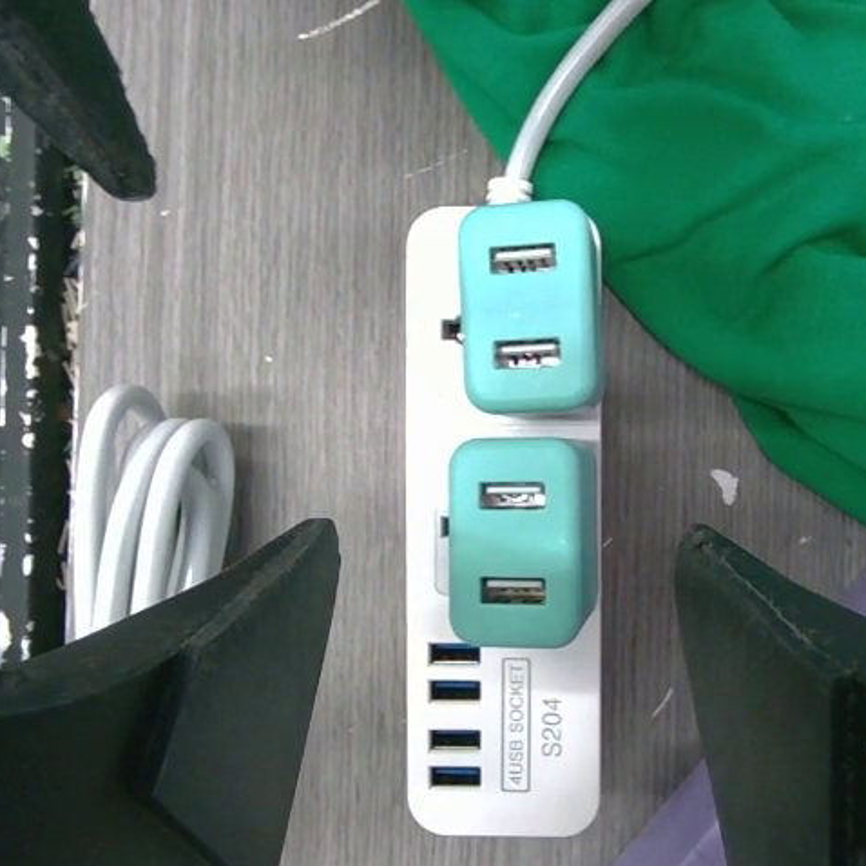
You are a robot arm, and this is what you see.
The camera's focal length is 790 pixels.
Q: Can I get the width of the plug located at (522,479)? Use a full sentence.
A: Side to side, the width of the plug located at (522,479) is about 2.8 cm.
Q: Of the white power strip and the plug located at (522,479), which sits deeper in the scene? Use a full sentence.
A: Ranking the white power strip and the plug located at (522,479) by depth, the farther comes out as the white power strip.
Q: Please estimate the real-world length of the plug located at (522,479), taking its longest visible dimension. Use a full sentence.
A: The estimate for the length of the plug located at (522,479) is 3.9 cm.
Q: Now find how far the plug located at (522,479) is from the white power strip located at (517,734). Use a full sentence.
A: A straight line from the white power strip located at (517,734) to the plug located at (522,479) would be 8.0 cm long.
